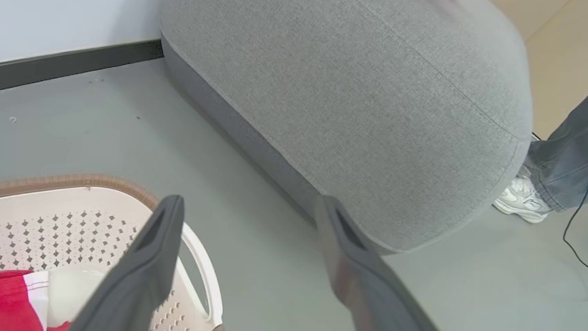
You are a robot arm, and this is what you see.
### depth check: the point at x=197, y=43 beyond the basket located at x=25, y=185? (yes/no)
yes

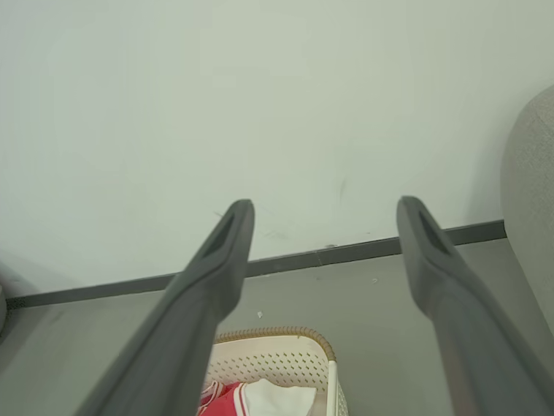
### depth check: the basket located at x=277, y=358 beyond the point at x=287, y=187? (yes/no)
no

